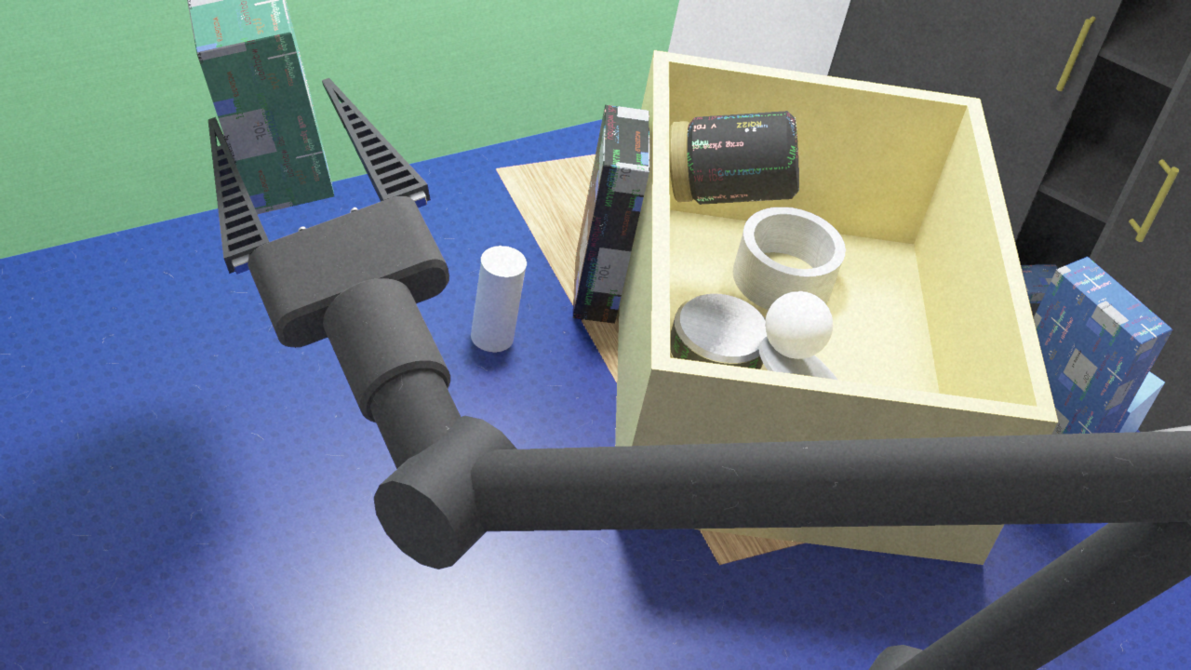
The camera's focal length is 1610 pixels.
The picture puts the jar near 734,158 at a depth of 131 centimeters.
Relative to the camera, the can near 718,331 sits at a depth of 138 centimeters.
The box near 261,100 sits 103 centimeters from the camera.
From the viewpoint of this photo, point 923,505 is 81 centimeters away.
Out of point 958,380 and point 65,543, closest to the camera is point 65,543.
